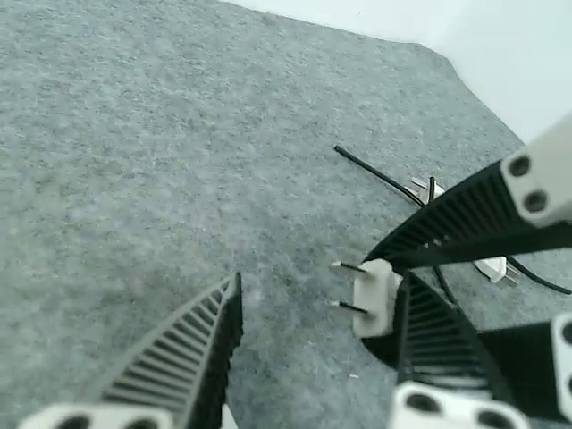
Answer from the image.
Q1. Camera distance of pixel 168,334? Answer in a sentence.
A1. That's 9.2 cm.

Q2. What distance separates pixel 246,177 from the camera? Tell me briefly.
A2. Estimated at 27.5 cm.

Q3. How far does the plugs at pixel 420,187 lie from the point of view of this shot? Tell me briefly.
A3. Roughly 36.9 cm from the viewpoint.

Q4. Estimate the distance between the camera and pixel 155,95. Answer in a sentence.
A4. The camera is 29.0 cm from pixel 155,95.

